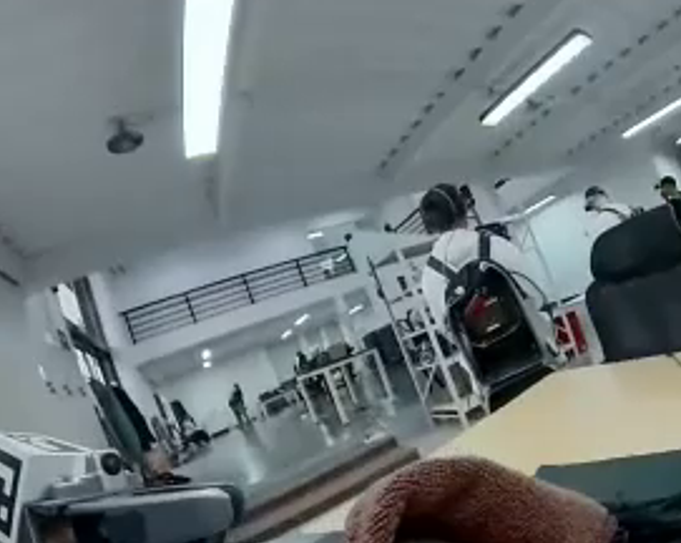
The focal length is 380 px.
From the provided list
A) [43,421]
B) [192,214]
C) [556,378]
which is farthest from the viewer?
[192,214]

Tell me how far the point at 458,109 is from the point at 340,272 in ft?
7.44

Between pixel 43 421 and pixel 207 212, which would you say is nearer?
pixel 43 421

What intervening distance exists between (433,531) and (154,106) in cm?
273.4

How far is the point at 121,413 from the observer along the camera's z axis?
3.22 meters

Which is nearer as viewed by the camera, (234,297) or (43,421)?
(43,421)

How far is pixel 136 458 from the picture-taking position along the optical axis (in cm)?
307.3

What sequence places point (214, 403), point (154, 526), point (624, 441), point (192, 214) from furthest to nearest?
point (214, 403), point (192, 214), point (624, 441), point (154, 526)

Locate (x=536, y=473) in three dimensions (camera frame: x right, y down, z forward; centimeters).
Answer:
(35.4, 35.1, 56.5)

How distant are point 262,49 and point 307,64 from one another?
1.166 feet

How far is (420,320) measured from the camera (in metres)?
3.69

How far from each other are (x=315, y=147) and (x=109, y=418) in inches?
121.41

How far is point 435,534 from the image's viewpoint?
0.09m

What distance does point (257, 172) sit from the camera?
3.41m

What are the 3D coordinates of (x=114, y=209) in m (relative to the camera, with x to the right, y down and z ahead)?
(-1.863, -0.567, 3.003)

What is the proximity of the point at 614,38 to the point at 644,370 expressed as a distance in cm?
369.3

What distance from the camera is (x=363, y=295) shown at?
15.309ft

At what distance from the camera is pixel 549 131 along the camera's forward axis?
451.1 cm

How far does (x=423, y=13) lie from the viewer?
2.33m

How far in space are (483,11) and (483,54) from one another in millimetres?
458

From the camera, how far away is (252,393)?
14.576 feet

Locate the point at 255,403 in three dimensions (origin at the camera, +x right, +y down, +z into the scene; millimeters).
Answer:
(-1070, 1585, 4423)
